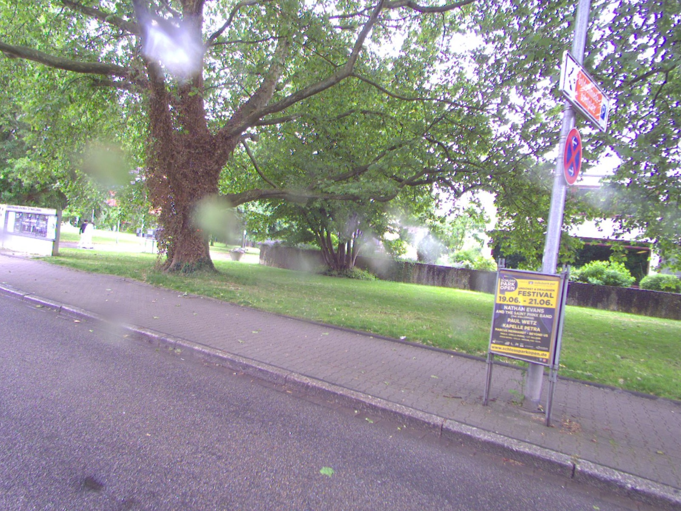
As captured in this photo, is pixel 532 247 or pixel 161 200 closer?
pixel 161 200

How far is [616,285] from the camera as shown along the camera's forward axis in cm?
2300

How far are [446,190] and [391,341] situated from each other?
38.3 ft

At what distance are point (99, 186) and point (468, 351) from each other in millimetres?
21185

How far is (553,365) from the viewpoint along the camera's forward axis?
4396 millimetres

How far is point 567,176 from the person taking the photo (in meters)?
4.65

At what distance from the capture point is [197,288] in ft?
35.8

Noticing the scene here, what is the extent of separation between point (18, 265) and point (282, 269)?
52.2ft

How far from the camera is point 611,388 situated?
6044mm

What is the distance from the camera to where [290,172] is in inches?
835

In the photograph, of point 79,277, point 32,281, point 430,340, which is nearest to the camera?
point 430,340

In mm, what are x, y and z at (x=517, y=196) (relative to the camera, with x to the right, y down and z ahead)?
(5708, -1829, 13918)

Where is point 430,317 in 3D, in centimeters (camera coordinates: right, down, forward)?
(225, 150, 1068)

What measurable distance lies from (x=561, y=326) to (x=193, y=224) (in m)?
11.1

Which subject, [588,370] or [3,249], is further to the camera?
[3,249]

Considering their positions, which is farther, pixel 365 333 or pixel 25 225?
pixel 25 225

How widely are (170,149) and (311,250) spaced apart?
58.3ft

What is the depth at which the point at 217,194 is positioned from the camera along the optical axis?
1372 centimetres

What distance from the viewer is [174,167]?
12.1 m

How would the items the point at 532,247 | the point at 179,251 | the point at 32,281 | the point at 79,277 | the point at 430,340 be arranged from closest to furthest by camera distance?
the point at 430,340, the point at 32,281, the point at 79,277, the point at 179,251, the point at 532,247

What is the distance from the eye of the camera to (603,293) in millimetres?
22810

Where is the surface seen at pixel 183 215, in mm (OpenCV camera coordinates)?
(-4960, -1206, 13070)

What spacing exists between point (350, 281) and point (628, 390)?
16595 millimetres
